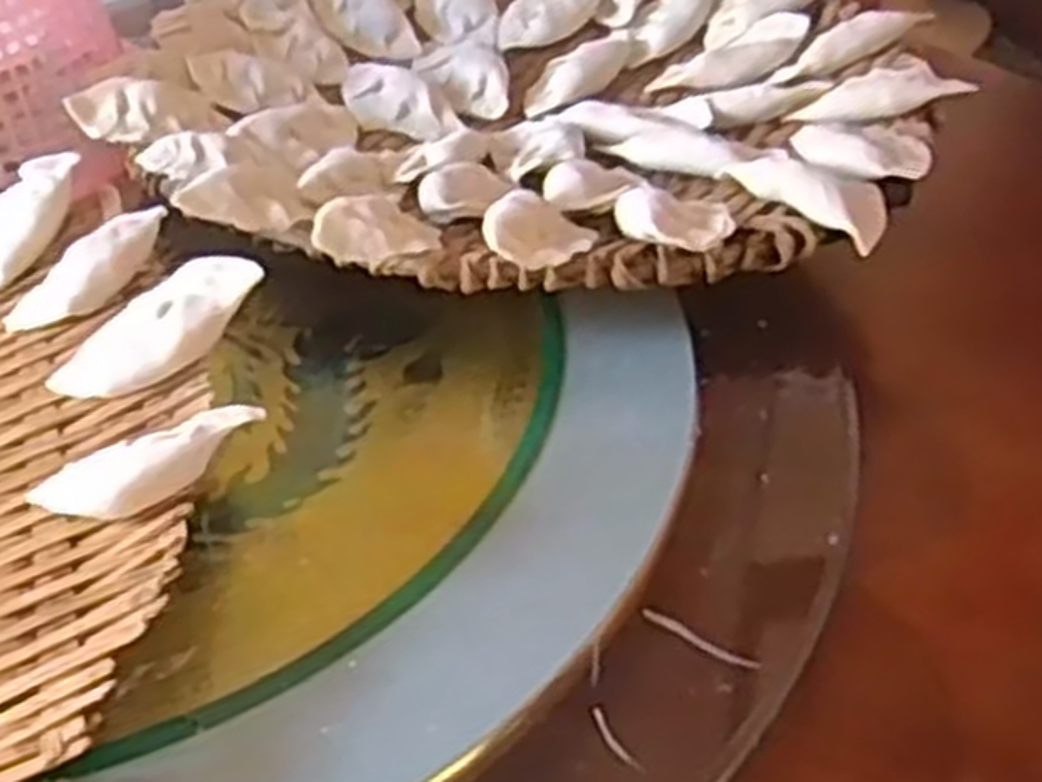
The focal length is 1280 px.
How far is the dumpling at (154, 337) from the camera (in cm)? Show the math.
Endpoints: (76, 400), (253, 259)
Physical size ~ 8.0 cm
Size in the image = sqrt((253 - 76)**2 + (400 - 259)**2) = 226 px
Distance = focal length * physical size / size in the image = 1280 * 8.0 / 226 = 45.3 cm
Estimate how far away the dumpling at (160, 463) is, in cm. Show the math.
Endpoints: (30, 505), (265, 413)
Physical size ~ 7.8 cm
Size in the image = sqrt((265 - 30)**2 + (505 - 413)**2) = 252 px
Distance = focal length * physical size / size in the image = 1280 * 7.8 / 252 = 39.6 cm
